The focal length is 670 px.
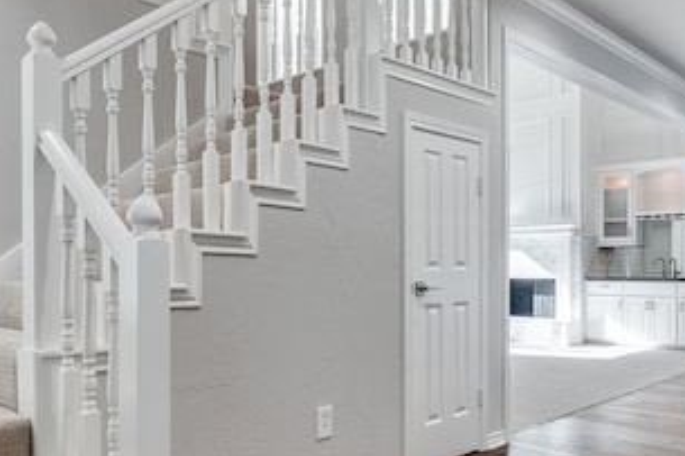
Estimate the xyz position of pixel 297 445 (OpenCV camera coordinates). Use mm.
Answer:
(-189, 903, 2695)

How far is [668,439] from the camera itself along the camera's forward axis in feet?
12.9

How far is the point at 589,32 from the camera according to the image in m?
4.79

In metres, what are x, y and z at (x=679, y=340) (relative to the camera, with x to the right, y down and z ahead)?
(3.94, 1.34, 7.92)

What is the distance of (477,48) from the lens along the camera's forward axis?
3.85 m

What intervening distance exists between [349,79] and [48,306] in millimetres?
1747

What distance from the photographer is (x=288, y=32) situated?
127 inches

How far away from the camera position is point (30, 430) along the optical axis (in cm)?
187

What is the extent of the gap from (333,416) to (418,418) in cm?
61

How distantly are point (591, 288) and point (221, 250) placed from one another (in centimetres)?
715

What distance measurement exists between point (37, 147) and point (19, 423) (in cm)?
80

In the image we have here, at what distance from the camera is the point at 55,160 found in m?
1.86

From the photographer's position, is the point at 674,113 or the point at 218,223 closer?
the point at 218,223

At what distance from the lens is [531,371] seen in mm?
6447

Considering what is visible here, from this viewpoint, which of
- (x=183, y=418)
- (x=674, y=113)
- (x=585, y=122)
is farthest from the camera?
(x=585, y=122)

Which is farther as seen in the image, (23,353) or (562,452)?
(562,452)

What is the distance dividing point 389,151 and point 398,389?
1136 mm

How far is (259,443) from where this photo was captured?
2549mm

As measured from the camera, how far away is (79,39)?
3.23 meters

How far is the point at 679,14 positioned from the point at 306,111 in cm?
317

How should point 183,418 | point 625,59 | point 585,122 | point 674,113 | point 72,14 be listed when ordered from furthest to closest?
point 585,122
point 674,113
point 625,59
point 72,14
point 183,418

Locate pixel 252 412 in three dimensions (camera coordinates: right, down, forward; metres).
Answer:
(-0.35, 0.72, 2.53)
